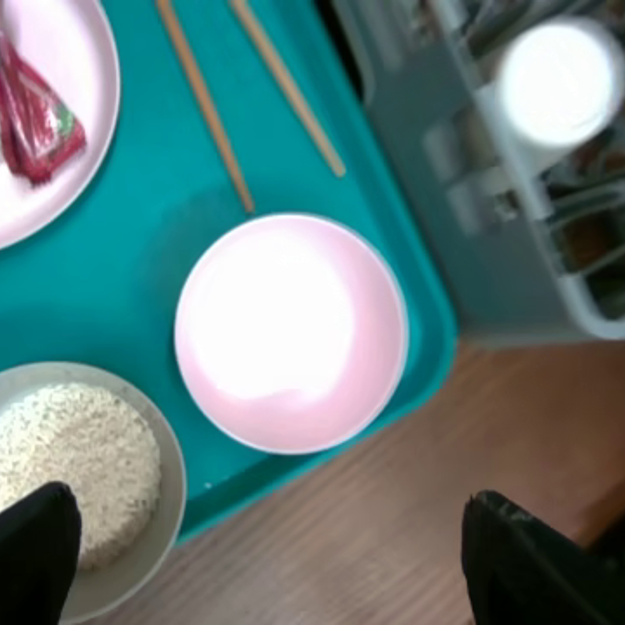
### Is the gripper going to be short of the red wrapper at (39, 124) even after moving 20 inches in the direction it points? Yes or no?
No.

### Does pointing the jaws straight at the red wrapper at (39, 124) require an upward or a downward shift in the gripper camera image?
up

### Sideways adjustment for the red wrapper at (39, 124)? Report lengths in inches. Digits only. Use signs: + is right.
-4.7

